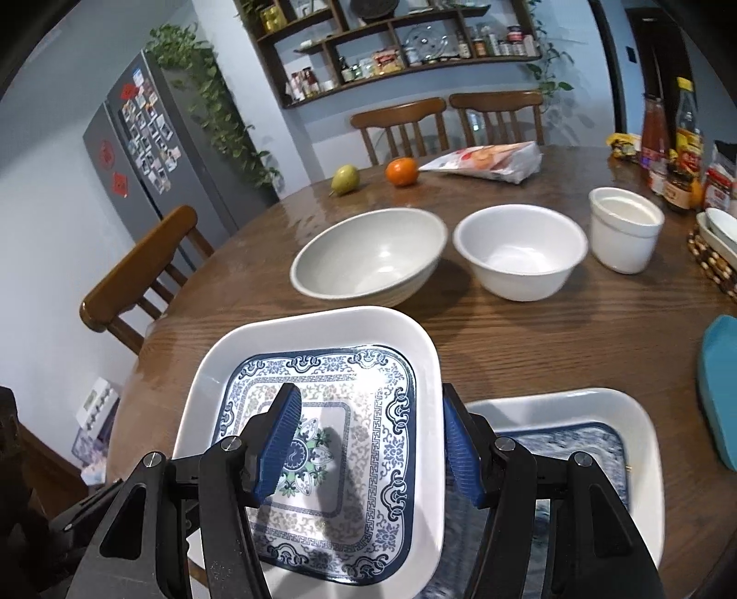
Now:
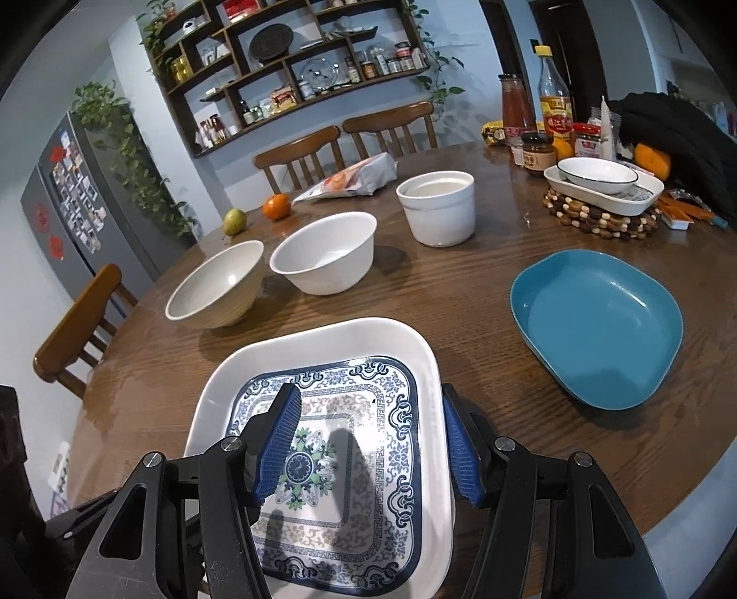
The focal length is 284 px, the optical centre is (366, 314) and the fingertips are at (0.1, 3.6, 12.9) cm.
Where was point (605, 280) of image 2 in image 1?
out of view
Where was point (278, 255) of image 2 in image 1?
[462, 238]
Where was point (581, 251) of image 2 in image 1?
[733, 319]
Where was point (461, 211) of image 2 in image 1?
[648, 243]
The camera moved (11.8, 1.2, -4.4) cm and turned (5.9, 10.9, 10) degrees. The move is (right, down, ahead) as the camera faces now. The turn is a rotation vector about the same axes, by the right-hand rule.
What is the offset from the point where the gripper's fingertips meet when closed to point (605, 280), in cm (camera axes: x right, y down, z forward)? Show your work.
In image 1: out of view, so can't triangulate
Depth by eye: about 16.7 cm
Right of the camera: about 19.3 cm
Down from the camera: about -2.8 cm
Offset = (right, down, depth) - fingertips = (19.3, -2.8, 16.7) - (0.1, 3.6, 12.9) = (19.2, -6.4, 3.8) cm
Between the fingers? no
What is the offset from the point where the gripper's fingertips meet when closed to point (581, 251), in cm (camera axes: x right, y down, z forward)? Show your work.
In image 1: (733, 319)
Lens distortion: too large to triangulate
Depth by eye: about 17.9 cm
Right of the camera: about 17.6 cm
Down from the camera: about -5.2 cm
Offset = (right, down, depth) - fingertips = (17.6, -5.2, 17.9) - (0.1, 3.6, 12.9) = (17.5, -8.8, 5.0) cm
Between the fingers? no
